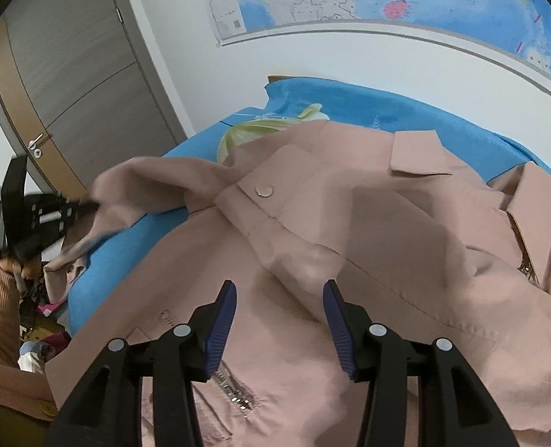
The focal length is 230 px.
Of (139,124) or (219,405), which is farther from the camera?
(139,124)

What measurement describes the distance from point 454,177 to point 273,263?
199mm

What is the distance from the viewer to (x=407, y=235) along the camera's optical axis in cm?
14.5

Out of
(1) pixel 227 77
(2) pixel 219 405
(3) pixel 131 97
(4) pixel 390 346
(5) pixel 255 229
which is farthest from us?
(3) pixel 131 97

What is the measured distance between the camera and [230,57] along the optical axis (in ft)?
1.680

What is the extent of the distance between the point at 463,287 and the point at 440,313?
24mm

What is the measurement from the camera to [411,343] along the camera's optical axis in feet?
0.215

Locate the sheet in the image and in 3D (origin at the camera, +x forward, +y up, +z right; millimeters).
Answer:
(352, 99), at (318, 199, 122)

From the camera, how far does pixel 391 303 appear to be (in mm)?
126

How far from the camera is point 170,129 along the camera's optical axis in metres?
1.179

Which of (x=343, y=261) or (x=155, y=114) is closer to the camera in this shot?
(x=343, y=261)

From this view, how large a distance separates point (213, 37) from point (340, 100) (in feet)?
1.521

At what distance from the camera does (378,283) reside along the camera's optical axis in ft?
0.447

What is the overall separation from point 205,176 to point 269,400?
0.197 meters

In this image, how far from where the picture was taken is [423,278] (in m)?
0.128

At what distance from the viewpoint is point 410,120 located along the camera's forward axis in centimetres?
25.6

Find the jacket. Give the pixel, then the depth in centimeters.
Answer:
(391,249), 14.4 centimeters

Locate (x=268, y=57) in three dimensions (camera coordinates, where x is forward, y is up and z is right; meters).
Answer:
(0.415, 0.365, -0.016)

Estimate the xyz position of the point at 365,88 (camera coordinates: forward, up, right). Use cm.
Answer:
(29.5, 20.9, 13.7)
